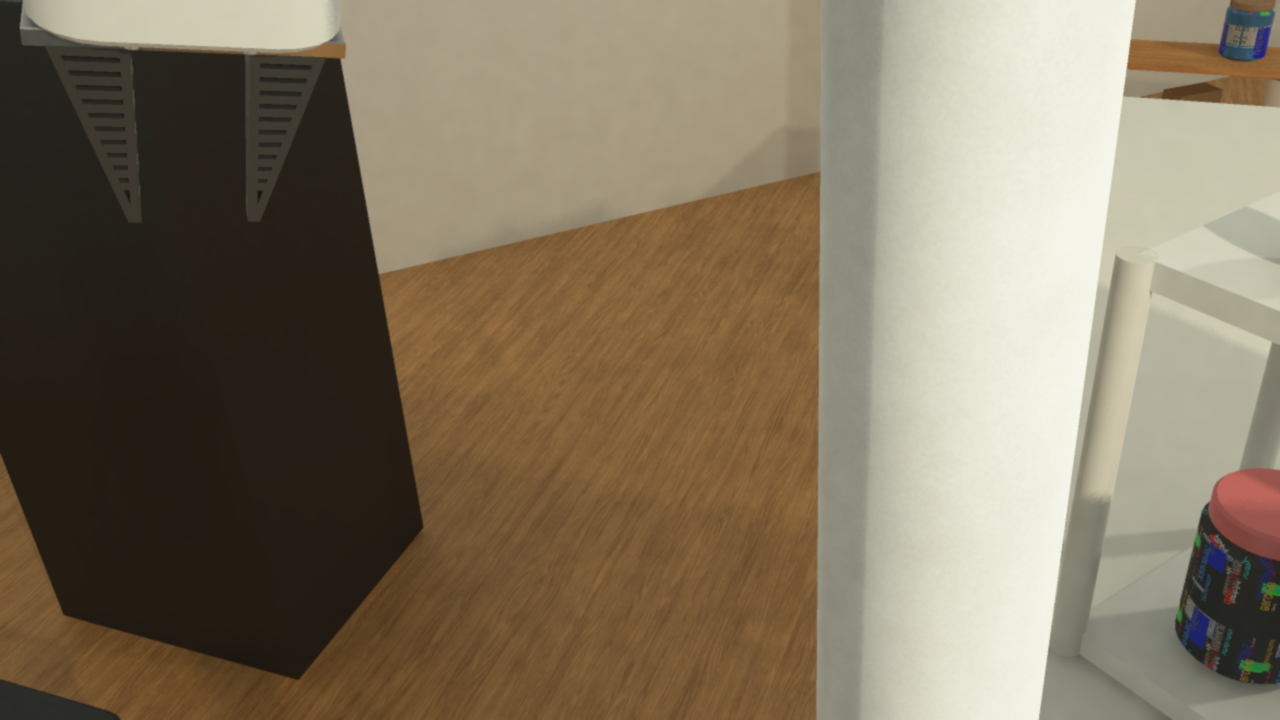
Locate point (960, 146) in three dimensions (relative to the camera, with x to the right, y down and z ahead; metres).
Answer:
(0.048, -0.032, 0.179)

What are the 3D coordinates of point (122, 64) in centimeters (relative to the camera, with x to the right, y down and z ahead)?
(-16.1, -9.2, 37.5)

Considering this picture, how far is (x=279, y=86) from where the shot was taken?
396 mm

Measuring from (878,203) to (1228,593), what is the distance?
1.868 ft

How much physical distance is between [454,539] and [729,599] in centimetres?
54.0

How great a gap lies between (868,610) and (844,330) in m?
0.058

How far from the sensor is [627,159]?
3408 mm

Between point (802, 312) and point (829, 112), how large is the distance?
9.138 ft

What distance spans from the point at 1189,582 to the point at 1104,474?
0.308ft

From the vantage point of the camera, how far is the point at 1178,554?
809mm

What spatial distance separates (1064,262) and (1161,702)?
58.8cm

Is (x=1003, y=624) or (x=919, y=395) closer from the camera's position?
(x=919, y=395)

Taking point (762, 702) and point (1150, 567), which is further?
point (762, 702)

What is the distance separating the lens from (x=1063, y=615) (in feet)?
2.357

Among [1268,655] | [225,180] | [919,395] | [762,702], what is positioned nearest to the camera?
[919,395]

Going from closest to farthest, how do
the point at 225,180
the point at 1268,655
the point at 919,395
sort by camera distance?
the point at 919,395 < the point at 1268,655 < the point at 225,180

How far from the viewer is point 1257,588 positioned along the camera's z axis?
0.647 metres

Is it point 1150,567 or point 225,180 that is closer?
point 1150,567

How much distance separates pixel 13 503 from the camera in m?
2.434

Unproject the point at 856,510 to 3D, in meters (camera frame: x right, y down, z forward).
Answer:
(0.040, 0.028, 0.224)

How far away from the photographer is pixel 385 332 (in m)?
2.067

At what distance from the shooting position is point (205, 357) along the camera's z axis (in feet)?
5.448

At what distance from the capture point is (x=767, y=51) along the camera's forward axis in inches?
135.43
